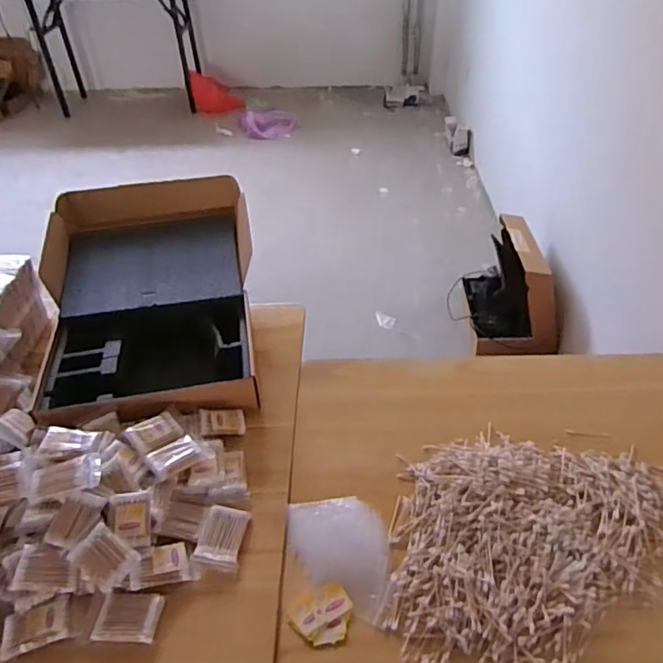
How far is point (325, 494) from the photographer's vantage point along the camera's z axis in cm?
87.9

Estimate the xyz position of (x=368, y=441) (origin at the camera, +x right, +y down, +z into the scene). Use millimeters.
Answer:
(64, 190, 966)

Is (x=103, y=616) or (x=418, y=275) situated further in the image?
(x=418, y=275)

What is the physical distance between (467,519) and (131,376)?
70.1 cm

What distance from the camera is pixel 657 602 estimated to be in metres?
0.73

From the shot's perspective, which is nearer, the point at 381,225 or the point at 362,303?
the point at 362,303

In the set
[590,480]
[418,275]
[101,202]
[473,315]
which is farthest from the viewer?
[418,275]

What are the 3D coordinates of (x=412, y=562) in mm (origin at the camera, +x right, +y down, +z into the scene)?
(113, 321, 772)

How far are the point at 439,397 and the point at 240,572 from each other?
19.01 inches

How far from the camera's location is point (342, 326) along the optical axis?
6.707ft

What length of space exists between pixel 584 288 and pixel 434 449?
1.04 m

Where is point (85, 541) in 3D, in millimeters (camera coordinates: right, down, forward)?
(-330, 283, 768)

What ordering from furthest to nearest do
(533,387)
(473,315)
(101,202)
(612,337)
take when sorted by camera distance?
(473,315), (612,337), (101,202), (533,387)

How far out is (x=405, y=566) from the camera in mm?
769

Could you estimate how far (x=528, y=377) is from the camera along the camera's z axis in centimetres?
112.2

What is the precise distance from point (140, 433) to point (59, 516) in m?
0.16

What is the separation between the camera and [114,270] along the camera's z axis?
3.839ft

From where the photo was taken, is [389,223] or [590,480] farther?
[389,223]

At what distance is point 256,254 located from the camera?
2355mm

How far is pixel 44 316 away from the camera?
119.3cm

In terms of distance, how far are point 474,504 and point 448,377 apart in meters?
0.34

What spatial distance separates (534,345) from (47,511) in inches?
59.00

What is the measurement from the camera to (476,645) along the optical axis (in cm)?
68.8
